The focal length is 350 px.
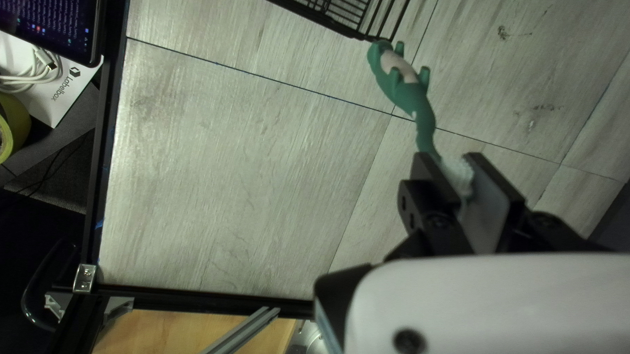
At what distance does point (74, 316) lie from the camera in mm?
407

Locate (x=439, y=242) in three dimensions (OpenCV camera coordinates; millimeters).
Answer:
(39, 21, 108)

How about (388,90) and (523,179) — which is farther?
(523,179)

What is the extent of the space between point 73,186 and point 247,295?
101.8 centimetres

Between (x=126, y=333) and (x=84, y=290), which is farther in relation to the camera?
(x=126, y=333)

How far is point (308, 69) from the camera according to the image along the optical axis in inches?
15.77

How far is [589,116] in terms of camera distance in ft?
1.72

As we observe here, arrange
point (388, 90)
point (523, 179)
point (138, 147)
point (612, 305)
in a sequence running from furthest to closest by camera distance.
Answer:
point (523, 179) > point (138, 147) > point (388, 90) > point (612, 305)

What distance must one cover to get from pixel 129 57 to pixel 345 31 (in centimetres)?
22.4

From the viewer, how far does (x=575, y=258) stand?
0.08m

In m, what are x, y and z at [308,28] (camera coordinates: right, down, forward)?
(-0.003, -0.158, 0.382)

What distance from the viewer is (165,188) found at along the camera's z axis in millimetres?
421

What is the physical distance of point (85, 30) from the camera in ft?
1.07

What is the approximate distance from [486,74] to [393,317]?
0.46 m

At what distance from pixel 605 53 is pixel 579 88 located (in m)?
0.05

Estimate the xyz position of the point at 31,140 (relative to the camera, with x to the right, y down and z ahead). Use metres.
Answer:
(-0.388, -0.049, 0.494)

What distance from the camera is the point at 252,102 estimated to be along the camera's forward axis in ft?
1.32

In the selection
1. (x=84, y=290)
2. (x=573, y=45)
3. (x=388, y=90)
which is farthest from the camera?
(x=573, y=45)

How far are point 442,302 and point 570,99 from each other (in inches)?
22.18

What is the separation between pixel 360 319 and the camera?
0.07 meters

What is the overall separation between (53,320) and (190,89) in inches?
12.86

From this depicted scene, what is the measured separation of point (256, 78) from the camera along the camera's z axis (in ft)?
1.28

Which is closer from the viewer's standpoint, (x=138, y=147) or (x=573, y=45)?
(x=138, y=147)
